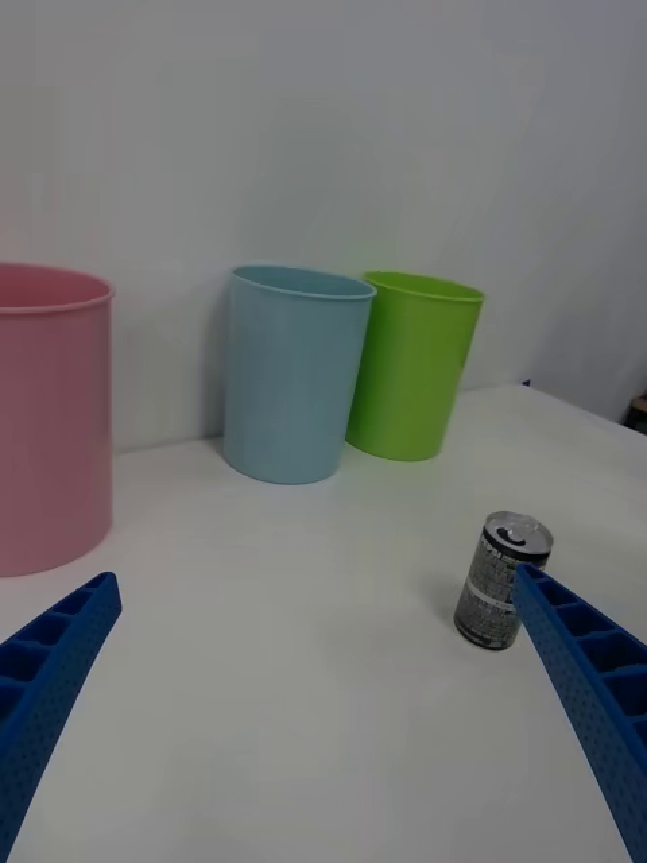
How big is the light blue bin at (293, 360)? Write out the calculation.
True span: about 24.9 cm
Opposite edges: (264, 480), (306, 270)
Apparent span = sqrt((306 - 264)^2 + (480 - 270)^2) = 214 px
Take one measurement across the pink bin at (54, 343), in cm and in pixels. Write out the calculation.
True span: about 25.2 cm
Opposite edges: (56, 270), (56, 565)
Apparent span = 565 - 270 = 295 px
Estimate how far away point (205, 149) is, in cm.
51.4
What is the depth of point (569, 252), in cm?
96.0
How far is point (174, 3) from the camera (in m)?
0.445
